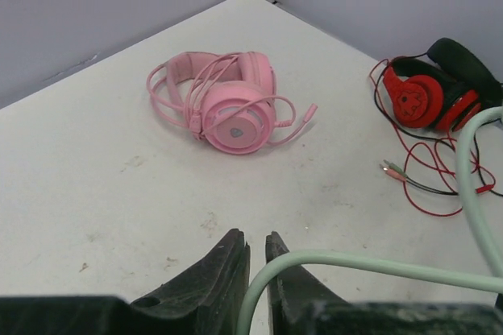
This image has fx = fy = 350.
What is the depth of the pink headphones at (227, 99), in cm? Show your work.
Actual size ≈ 14.1 cm
Endpoints: (204, 138), (257, 52)
Size in pixels = √((257 - 204)² + (138 - 52)²) = 101 px
Depth = focal length × actual size / size in pixels = 350 × 14.1 / 101 = 48.9 cm
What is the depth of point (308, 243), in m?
0.455
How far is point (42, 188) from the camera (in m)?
0.439
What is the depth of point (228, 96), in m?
0.443
